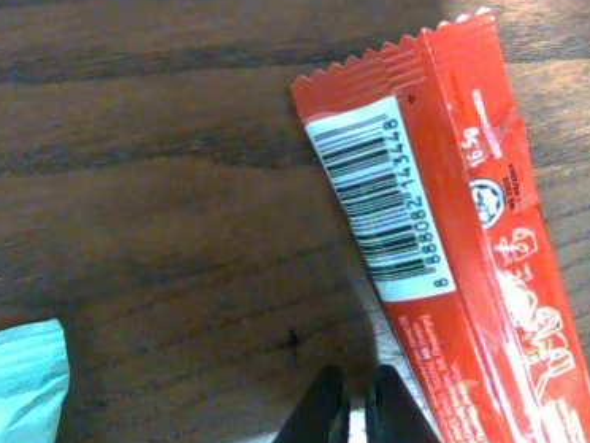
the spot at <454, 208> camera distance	8 cm
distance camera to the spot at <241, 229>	9 cm
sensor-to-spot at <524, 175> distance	8 cm
